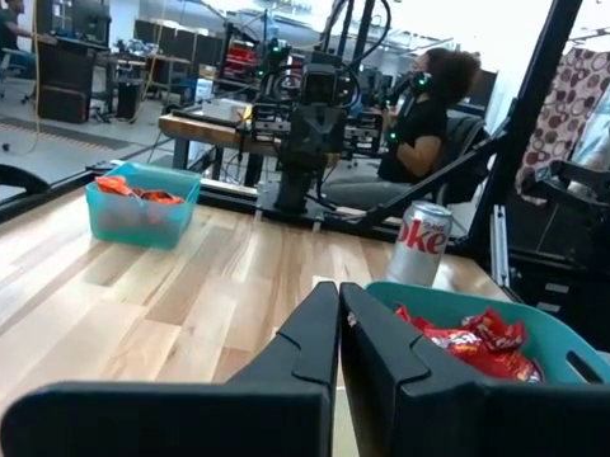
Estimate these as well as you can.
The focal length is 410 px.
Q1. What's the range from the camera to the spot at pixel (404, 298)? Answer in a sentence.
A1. The distance from the camera to the spot at pixel (404, 298) is 16.1 inches.

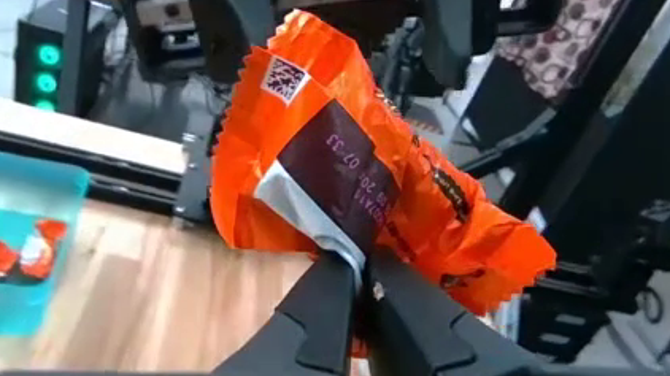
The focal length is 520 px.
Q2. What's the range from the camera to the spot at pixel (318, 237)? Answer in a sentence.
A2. The distance from the camera to the spot at pixel (318, 237) is 3.7 inches.

